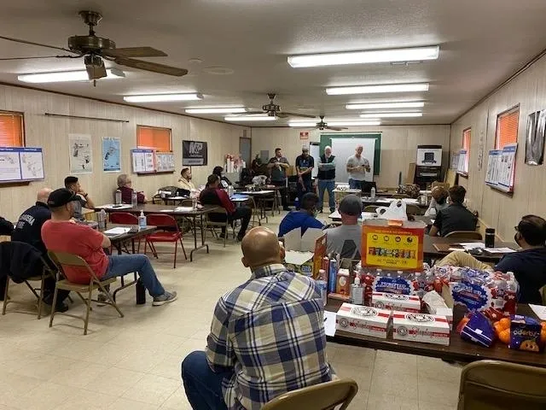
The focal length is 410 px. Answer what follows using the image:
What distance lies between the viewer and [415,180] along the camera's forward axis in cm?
1106

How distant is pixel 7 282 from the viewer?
402cm

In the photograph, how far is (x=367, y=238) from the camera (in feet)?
7.32

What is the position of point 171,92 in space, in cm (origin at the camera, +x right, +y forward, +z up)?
(-161, 646, 179)

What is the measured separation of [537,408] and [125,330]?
3103 mm

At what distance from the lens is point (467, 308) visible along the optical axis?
200 centimetres

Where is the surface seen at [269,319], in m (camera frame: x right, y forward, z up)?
(-0.01, 1.43, -0.41)

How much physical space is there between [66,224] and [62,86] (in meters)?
3.39

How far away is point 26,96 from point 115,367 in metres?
4.58

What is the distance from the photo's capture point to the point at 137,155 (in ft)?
26.6

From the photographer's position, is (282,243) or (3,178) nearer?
(282,243)

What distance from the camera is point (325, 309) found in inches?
82.1

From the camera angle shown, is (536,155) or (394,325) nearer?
(394,325)

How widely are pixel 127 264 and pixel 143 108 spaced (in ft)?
17.3

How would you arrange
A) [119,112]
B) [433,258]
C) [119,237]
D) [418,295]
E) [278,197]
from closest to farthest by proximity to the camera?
[418,295] < [433,258] < [119,237] < [119,112] < [278,197]

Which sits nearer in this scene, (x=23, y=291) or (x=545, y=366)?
(x=545, y=366)

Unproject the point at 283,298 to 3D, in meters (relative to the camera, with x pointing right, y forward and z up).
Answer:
(0.04, 1.47, -0.34)

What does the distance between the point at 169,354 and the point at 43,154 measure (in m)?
4.35

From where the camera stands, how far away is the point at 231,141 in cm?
1216

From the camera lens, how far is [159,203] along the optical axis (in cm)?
838

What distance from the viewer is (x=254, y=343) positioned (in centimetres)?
143

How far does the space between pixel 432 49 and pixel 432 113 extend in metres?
5.76

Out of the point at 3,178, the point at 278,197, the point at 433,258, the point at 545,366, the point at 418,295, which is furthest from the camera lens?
the point at 278,197
